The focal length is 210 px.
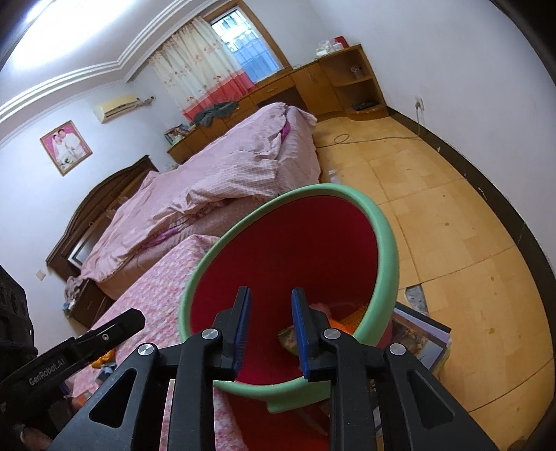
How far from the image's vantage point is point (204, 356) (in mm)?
65

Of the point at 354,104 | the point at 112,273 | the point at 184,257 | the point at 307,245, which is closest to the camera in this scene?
the point at 307,245

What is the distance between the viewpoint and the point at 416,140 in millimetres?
1206

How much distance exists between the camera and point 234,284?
309 mm

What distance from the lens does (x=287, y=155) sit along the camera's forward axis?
83.6 centimetres

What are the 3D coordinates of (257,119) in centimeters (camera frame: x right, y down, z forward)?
(-11.9, -89.0, 145.3)

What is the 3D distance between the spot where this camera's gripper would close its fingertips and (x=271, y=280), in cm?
21.8

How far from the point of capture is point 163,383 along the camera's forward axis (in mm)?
61

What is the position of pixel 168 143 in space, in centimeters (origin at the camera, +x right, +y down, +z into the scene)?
(-181.1, -162.9, 317.0)

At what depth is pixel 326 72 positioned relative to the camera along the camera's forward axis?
5.877 feet

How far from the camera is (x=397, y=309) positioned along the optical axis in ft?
1.121

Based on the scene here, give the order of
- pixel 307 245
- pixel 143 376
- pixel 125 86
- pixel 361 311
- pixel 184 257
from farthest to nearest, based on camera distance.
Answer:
pixel 125 86, pixel 184 257, pixel 361 311, pixel 307 245, pixel 143 376

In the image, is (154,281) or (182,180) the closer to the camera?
(154,281)

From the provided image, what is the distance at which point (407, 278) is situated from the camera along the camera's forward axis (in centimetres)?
67.0

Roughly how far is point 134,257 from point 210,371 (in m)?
1.249

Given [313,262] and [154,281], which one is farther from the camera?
[154,281]

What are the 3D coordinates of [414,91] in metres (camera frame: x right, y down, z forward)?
(0.917, -0.950, 0.927)

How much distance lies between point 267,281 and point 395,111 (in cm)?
197.4

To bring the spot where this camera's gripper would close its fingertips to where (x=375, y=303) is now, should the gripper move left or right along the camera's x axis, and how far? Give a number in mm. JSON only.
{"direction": "right", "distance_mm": 68}

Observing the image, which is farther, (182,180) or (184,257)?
(182,180)

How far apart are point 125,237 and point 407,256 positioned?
5.409ft

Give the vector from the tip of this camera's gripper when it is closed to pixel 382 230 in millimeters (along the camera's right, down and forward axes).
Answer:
(87, -42, 28)

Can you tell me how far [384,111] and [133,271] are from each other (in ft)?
8.217

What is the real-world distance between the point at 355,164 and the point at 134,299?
58.45 inches

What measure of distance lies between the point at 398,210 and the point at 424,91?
787 mm

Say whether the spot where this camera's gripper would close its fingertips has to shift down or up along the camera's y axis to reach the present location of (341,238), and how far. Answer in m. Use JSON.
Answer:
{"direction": "up", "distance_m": 0.035}

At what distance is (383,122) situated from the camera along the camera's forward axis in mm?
1659
